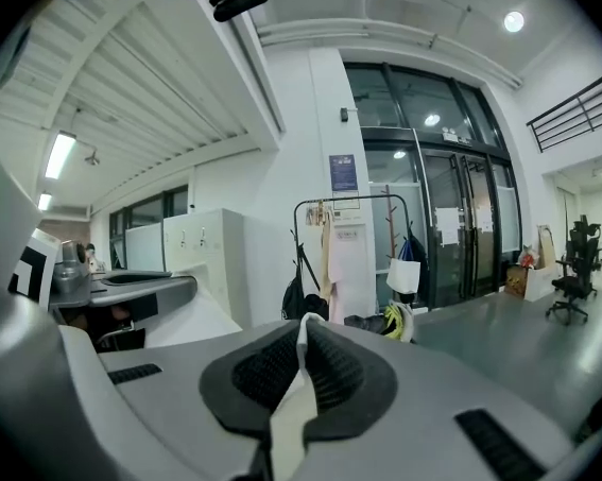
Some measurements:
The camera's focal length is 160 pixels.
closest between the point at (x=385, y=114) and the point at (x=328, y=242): The point at (x=328, y=242)
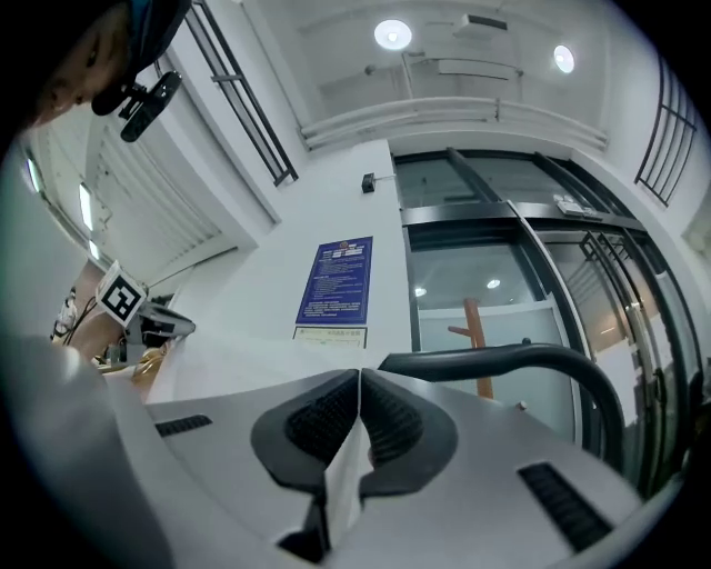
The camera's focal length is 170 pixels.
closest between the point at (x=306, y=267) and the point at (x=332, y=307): The point at (x=332, y=307)
